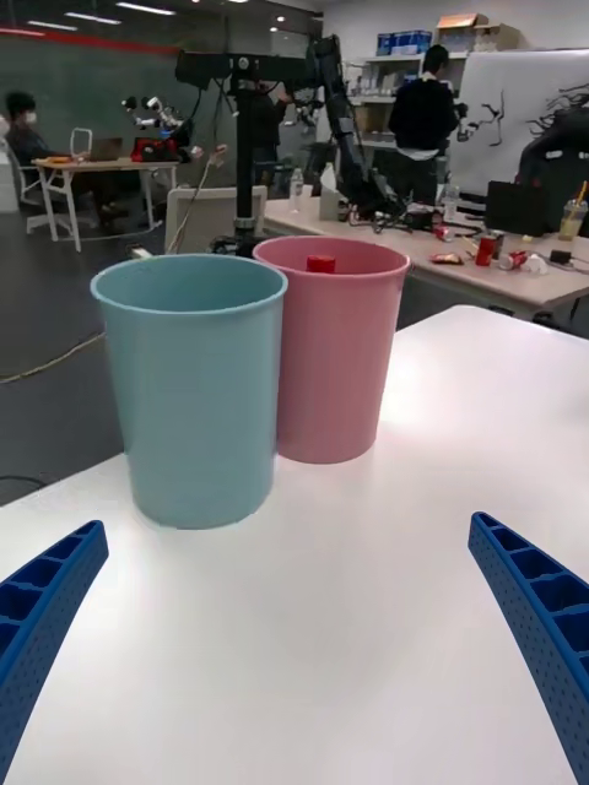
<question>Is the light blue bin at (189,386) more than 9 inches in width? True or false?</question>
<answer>false</answer>
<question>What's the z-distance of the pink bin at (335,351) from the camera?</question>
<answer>The pink bin at (335,351) sits about 18.9 inches away.</answer>
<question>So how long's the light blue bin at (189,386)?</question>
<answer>Maybe 10.5 inches.</answer>
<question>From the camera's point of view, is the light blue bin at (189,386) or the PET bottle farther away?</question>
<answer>Farther: the PET bottle</answer>
